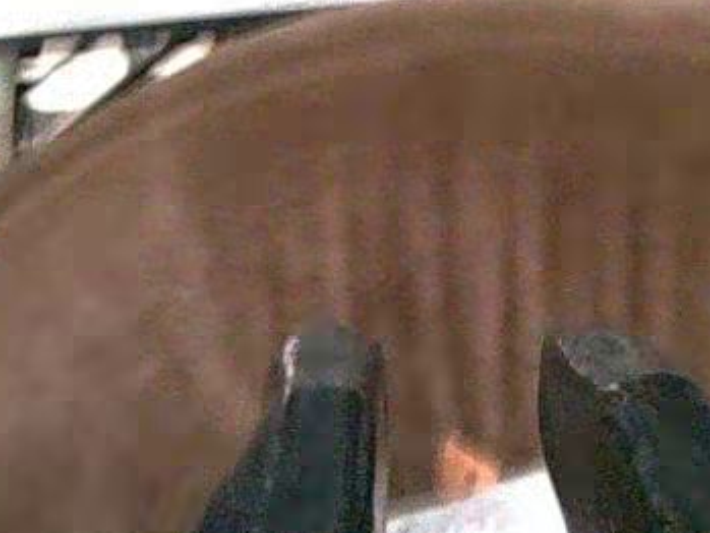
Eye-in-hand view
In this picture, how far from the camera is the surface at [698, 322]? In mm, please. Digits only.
384

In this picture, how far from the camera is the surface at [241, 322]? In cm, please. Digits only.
50.3

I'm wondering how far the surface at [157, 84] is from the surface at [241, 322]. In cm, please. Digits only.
17.0

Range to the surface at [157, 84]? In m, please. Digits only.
0.547

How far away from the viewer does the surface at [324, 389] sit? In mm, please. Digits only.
76

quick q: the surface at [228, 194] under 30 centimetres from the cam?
no

